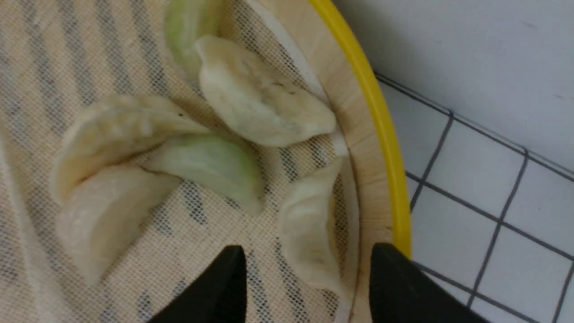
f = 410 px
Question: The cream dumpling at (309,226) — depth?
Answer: 15 centimeters

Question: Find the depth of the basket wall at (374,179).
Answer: 16 centimeters

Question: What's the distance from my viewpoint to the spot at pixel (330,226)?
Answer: 15 centimeters

